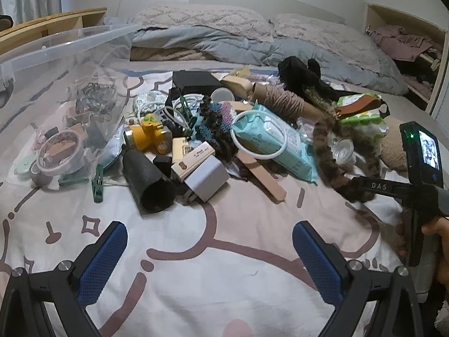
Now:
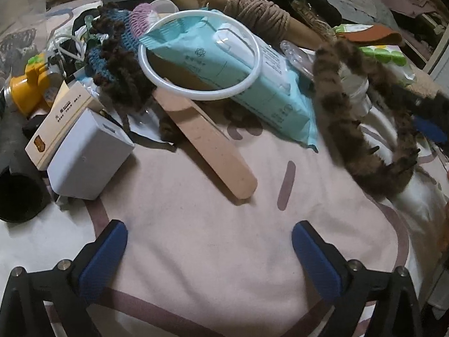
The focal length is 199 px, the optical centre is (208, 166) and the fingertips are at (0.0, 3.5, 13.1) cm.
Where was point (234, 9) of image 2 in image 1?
[270, 101]
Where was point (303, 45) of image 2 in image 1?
[312, 120]
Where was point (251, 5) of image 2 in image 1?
[280, 98]
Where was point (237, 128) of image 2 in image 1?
[275, 173]
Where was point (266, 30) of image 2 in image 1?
[289, 114]
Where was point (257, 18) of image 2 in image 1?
[284, 107]
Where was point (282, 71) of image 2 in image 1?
[297, 143]
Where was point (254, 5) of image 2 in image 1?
[282, 97]
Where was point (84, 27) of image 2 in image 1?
[179, 102]
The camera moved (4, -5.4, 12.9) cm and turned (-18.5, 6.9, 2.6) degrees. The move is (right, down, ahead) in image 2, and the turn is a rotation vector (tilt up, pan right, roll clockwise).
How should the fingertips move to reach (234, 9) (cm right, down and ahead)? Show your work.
Same point in image 1: (270, 101)
Lens distortion: too large to triangulate
Depth by eye ≈ 17.3 cm
Right of the camera ≈ 3.0 cm
Down from the camera ≈ -18.0 cm
Offset = (right, down, depth) − fingertips = (3.0, -18.0, 17.3) − (0.0, 3.5, 13.1) = (3.0, -21.5, 4.2) cm
Would the fingertips close on that exact spot? no
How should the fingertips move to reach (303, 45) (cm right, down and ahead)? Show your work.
Same point in image 1: (312, 120)
Lens distortion: too large to triangulate
Depth by eye ≈ 20.4 cm
Right of the camera ≈ 12.5 cm
Down from the camera ≈ -16.0 cm
Offset = (right, down, depth) − fingertips = (12.5, -16.0, 20.4) − (0.0, 3.5, 13.1) = (12.5, -19.5, 7.3) cm
Would the fingertips close on that exact spot? no
